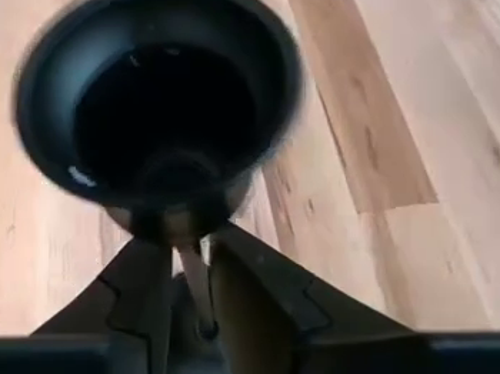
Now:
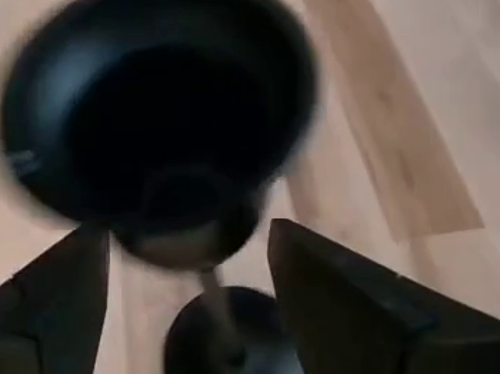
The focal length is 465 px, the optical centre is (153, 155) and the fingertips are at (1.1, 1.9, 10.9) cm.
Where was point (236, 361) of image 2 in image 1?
[209, 336]
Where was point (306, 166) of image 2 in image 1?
[283, 145]
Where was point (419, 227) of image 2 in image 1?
[380, 200]
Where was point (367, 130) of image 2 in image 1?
[339, 111]
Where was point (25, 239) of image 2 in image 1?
[9, 202]
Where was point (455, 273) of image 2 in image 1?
[409, 242]
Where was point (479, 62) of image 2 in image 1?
[445, 52]
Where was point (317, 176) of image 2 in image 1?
[291, 152]
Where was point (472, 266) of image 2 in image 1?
[425, 236]
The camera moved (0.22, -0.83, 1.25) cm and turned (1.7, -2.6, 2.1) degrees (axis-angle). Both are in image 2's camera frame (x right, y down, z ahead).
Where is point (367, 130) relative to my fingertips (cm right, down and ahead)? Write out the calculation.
In image 1: (339, 111)
Lens distortion: small
Without the rotation = (339, 111) rotated by (-1.7, 2.6, -2.1) degrees = (362, 117)
Disparity in y = 117 - 130 = -13 px
Pixels from centre = 117 - 155 = -38 px
Depth = (focal length * move down - pixels from centre * move ahead) / disparity = (465 * (-0.83) - (-38) * 1.25) / (-13) = (-385.95 - (-47.5)) / (-13) = -338.45 / (-13) = 26.0 cm
Right of the camera = (x - centre x) * depth / focal length = (367 - 153) * 26.0 / 465 = 12.0 cm
Down from the camera = (y - centre y) * depth / focal length = (130 - 155) * 26.0 / 465 = -1.4 cm
Offset = (right, down, depth) - fingertips = (12.0, -1.4, 26.0) - (1.1, 1.9, 10.9) = (10.9, -3.3, 15.1) cm
Between the fingers? no
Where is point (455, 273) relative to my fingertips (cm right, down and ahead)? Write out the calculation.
In image 1: (409, 242)
Lens distortion: small
Without the rotation = (409, 242) rotated by (-1.7, 2.6, -2.1) degrees = (442, 249)
Disparity in y = 249 - 273 = -24 px
Pixels from centre = 249 - 155 = 94 px
Depth = (focal length * move down - pixels from centre * move ahead) / disparity = (465 * (-0.83) - 94 * 1.25) / (-24) = (-385.95 - 117.5) / (-24) = -503.45 / (-24) = 21.0 cm
Right of the camera: about 13.8 cm
Down from the camera: about 5.4 cm
Offset = (right, down, depth) - fingertips = (13.8, 5.4, 21.0) - (1.1, 1.9, 10.9) = (12.7, 3.5, 10.1) cm
Between the fingers? no
